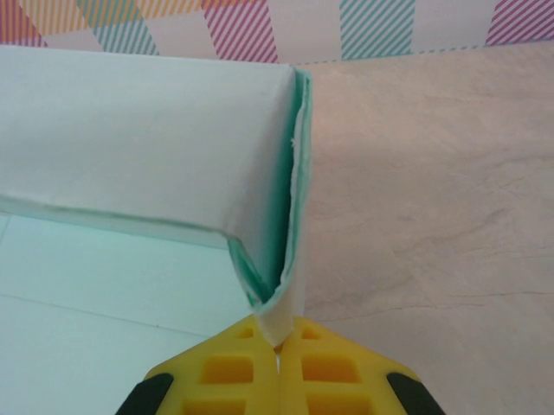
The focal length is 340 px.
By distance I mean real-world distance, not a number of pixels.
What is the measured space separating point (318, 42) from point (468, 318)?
0.377 metres

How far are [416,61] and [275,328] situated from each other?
427 millimetres

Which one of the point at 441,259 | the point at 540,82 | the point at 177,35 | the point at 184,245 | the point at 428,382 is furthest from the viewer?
the point at 177,35

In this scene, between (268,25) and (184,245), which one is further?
(268,25)

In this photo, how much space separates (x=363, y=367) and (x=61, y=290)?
0.154 meters

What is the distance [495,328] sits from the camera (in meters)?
0.214

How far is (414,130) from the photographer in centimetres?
33.7

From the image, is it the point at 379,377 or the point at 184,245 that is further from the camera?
the point at 184,245

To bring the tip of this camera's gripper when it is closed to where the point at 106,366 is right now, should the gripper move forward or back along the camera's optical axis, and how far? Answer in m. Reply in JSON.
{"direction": "forward", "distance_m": 0.060}

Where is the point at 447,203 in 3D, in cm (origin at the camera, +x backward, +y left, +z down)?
(-27.8, -14.4, -0.4)

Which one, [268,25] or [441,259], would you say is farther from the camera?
[268,25]

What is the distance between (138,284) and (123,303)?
1.1cm

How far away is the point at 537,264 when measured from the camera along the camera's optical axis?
23.4 centimetres

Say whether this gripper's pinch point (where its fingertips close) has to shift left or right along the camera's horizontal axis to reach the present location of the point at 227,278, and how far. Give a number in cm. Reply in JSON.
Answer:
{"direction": "left", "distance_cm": 2.3}

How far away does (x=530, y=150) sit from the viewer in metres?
0.294

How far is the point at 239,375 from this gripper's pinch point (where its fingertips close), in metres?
0.023

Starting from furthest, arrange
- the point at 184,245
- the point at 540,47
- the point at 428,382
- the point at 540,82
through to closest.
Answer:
the point at 540,47
the point at 540,82
the point at 428,382
the point at 184,245

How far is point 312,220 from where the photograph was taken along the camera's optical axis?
295 mm

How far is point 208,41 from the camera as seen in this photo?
1.538 ft

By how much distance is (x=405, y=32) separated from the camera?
0.421 meters

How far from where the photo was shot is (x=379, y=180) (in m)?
0.307

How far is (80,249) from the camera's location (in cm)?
16.7

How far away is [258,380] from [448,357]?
0.196 m

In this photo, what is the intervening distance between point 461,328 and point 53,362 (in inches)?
9.15

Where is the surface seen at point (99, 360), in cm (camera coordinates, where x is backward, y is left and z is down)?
(-15.4, 7.9, 7.0)

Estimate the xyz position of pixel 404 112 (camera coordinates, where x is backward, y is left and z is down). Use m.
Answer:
(-0.356, -0.139, -0.101)

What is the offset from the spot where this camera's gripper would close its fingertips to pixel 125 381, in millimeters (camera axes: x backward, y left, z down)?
(-59, 68, 43)
